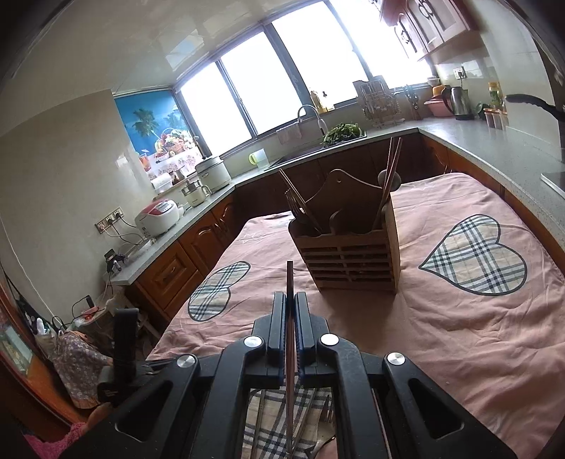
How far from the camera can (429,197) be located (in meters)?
0.465

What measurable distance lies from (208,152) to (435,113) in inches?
95.44

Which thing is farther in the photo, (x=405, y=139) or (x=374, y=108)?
(x=374, y=108)

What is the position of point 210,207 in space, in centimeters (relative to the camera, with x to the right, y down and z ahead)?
(-53.3, -24.4, 143.2)

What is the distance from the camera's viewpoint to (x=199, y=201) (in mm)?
1638

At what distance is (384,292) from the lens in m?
0.311

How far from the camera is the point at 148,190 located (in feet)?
5.076

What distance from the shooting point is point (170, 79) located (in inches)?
69.47

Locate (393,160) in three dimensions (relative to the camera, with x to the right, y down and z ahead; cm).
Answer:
(14.2, -10.8, 25.1)

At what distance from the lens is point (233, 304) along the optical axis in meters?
0.441

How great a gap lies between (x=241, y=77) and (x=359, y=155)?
1.622 m

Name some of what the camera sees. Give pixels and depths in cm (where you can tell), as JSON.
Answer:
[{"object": "wooden utensil holder", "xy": [348, 257], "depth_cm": 30.5}, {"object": "dark metal chopstick", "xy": [289, 282]}]

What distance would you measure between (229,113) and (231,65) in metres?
0.590

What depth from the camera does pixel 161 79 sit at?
1.639 meters

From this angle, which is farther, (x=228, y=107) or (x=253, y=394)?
(x=228, y=107)

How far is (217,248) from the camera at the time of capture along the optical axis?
144.6 cm

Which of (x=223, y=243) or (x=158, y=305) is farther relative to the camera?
(x=223, y=243)

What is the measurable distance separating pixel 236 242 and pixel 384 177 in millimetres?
552
